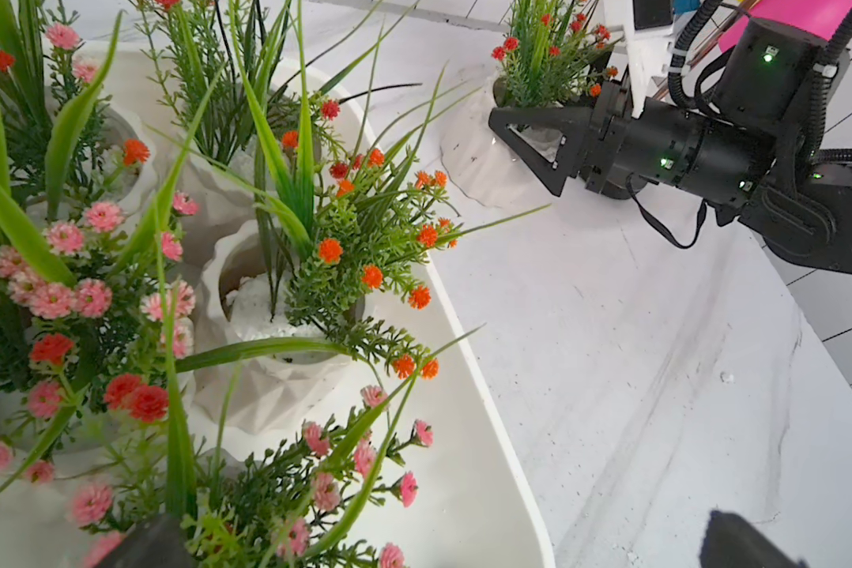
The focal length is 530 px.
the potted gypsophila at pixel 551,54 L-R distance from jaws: Right 3.6 in.
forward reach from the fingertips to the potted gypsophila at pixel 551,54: 13.8 in.
